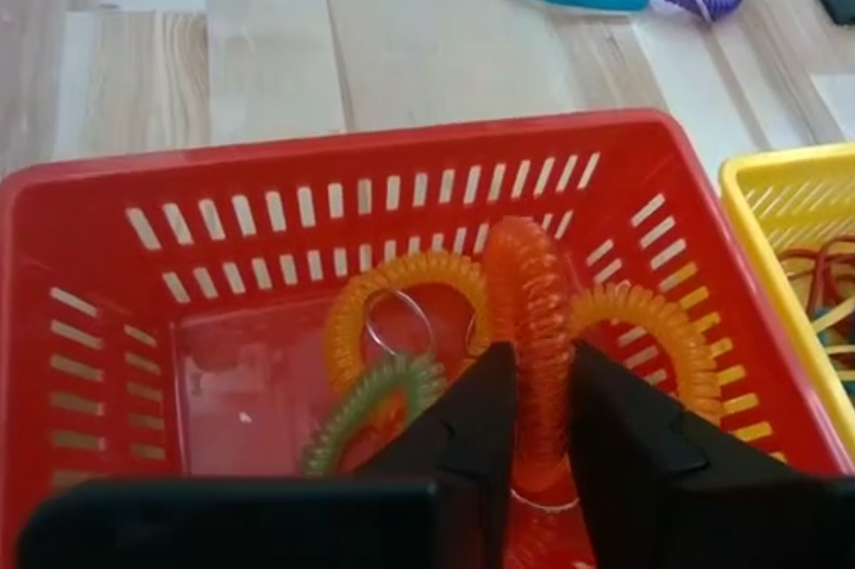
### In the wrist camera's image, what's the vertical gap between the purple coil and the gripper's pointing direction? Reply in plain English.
According to the wrist camera, the purple coil sits relative to the claw's center line at 86 mm up.

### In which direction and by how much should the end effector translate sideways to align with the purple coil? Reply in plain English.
The lateral move that lines the hand up with the purple coil is 93 mm to the right.

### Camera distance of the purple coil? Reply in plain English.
The estimated depth of the purple coil from the camera is 259 mm.

